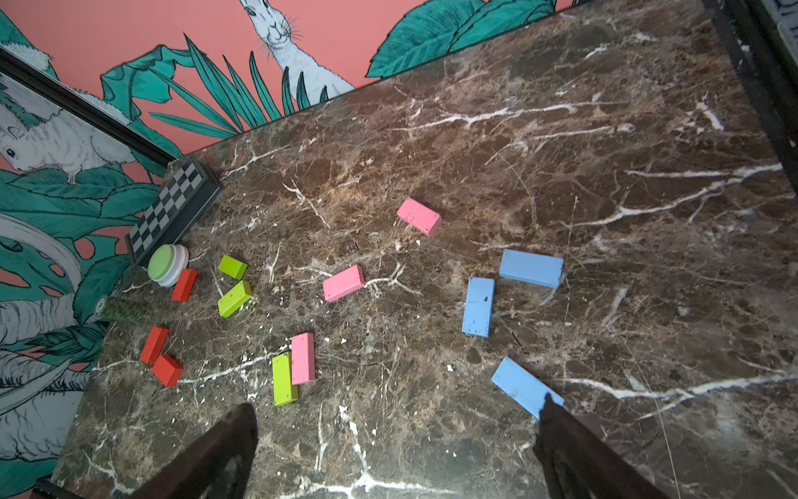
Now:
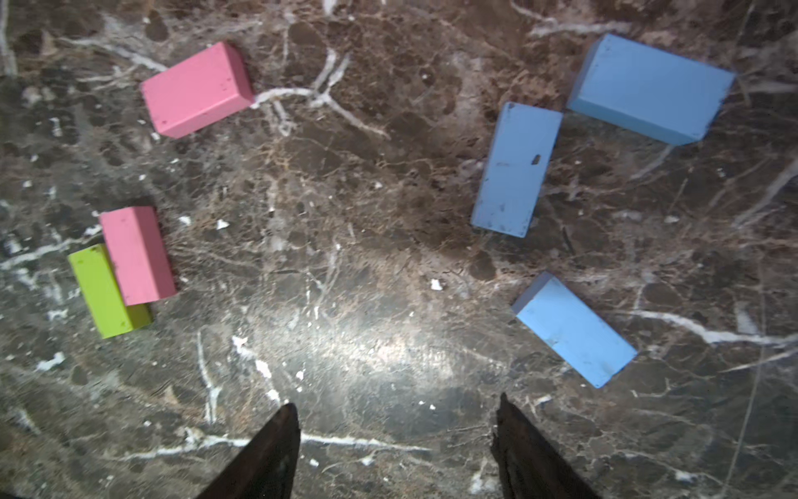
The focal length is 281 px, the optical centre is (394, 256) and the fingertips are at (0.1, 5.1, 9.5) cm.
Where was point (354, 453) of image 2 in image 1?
[405, 497]
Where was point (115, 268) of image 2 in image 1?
[292, 363]
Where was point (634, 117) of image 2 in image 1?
[526, 278]
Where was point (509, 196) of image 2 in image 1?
[477, 316]
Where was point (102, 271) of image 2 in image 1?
[286, 365]
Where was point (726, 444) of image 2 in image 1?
[666, 483]
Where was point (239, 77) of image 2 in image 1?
[361, 276]
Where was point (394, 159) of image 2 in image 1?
[425, 304]
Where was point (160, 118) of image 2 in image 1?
[327, 294]
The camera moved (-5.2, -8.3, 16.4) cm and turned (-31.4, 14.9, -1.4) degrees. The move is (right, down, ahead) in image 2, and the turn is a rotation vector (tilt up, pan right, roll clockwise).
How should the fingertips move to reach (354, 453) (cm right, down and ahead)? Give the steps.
Same point in image 1: (405, 497)
Lens distortion: small
With the camera's turn undone = (405, 497) rotated by (31.4, -14.9, 1.4) degrees = (332, 303)
Shift in y = 303 - 453 = -150 px
Pixels from centre = 303 - 256 = 47 px
Depth = (focal length · move down - pixels from centre · move ahead) / shift = (281 · (-8.3) - 47 · 16.4) / (-150) = (-2332.3 - 770.8) / (-150) = -3103.1 / (-150) = 20.7 cm
Right of the camera ≈ -3.0 cm
Down from the camera ≈ 13.6 cm
Offset = (right, down, depth) - fingertips = (-3.0, 13.6, 20.7) - (0.1, 5.1, 9.5) = (-3.1, 8.5, 11.2) cm
Between the fingers? no
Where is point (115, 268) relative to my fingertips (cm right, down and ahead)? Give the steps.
Same point in image 1: (292, 363)
Lens distortion: small
With the camera's turn undone = (292, 363) rotated by (31.4, -14.9, 1.4) degrees = (205, 203)
Shift in x = 205 - 115 = 90 px
Pixels from centre = 205 - 394 = -189 px
Depth = (focal length · move right - pixels from centre · move ahead) / shift = (281 · (-5.2) - (-189) · 16.4) / 90 = (-1461.2 - (-3099.6)) / 90 = 1638.4 / 90 = 18.2 cm
Right of the camera ≈ -18.2 cm
Down from the camera ≈ 0.7 cm
Offset = (right, down, depth) - fingertips = (-18.2, 0.7, 18.2) - (0.1, 5.1, 9.5) = (-18.3, -4.4, 8.7) cm
Between the fingers? no
